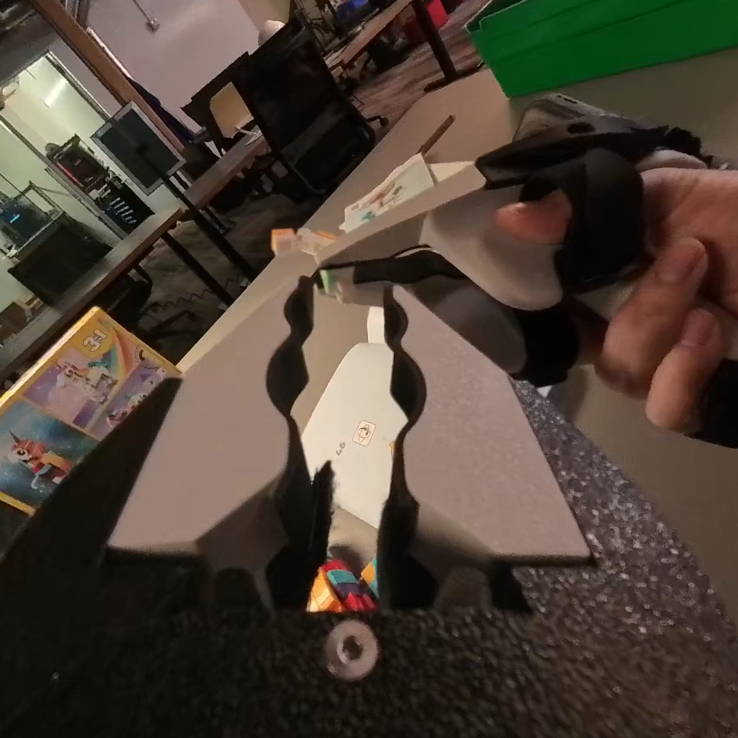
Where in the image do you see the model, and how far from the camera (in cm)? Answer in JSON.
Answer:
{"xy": [340, 584], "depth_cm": 22.8}

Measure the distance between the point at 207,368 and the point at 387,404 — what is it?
0.228 m

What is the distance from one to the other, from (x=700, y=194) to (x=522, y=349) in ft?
0.236

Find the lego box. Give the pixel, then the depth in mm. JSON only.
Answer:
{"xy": [58, 413], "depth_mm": 433}

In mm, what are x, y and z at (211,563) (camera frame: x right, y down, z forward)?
(-22, 26, 64)

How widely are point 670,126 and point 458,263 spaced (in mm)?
324

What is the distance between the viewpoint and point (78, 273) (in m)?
2.763

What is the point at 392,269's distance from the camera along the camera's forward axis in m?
0.173

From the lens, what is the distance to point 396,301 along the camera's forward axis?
12.1 centimetres

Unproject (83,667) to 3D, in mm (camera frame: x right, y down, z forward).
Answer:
(-31, 32, 50)

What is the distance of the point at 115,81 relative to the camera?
13.366ft

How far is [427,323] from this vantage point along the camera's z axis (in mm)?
113

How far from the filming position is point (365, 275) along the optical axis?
16.6 cm

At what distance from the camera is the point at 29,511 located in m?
0.431

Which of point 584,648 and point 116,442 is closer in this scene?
point 584,648

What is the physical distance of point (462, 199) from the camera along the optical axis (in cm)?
15.1

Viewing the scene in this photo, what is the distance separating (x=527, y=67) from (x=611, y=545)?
0.588m
